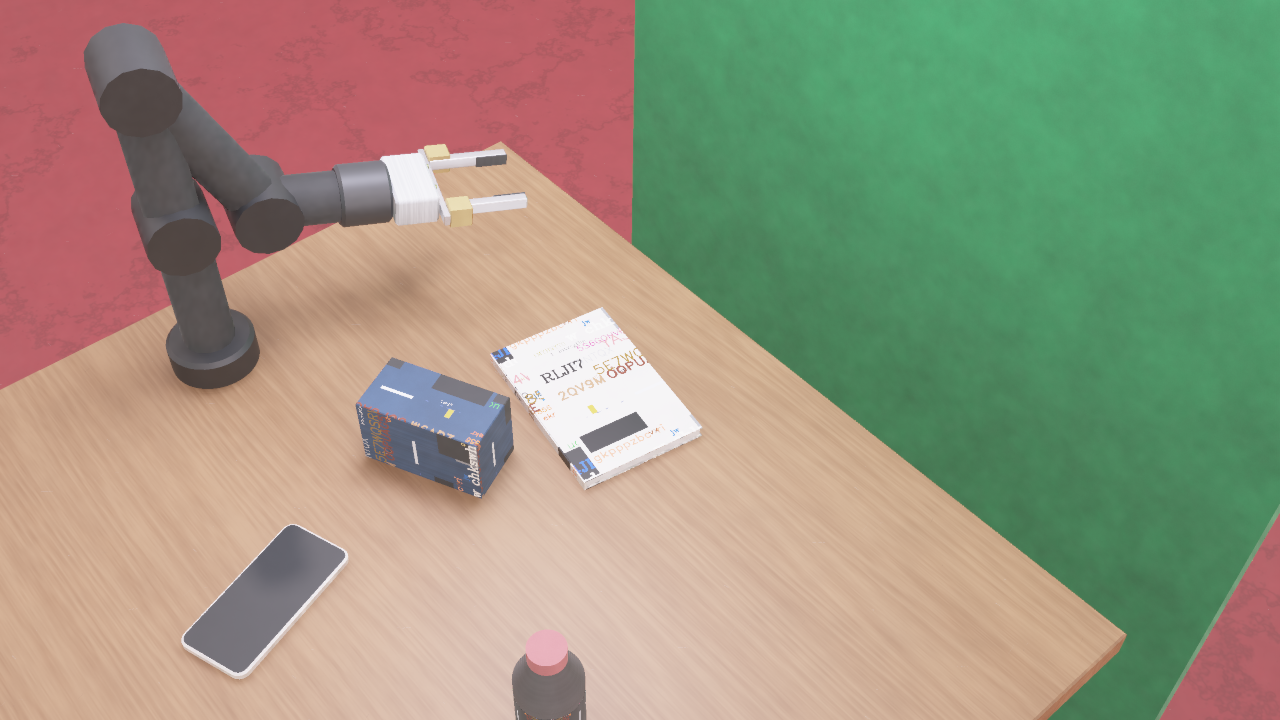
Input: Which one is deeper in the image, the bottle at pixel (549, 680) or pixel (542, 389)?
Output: Pixel (542, 389) is deeper.
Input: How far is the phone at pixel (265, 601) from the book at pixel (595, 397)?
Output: Somewhere around 0.35 m.
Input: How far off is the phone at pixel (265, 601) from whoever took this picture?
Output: Around 1.15 m.
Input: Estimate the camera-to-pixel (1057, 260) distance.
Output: 1.31 m.
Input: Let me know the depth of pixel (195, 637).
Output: Around 1.13 m.
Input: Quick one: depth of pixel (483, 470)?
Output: Maybe 1.22 m.
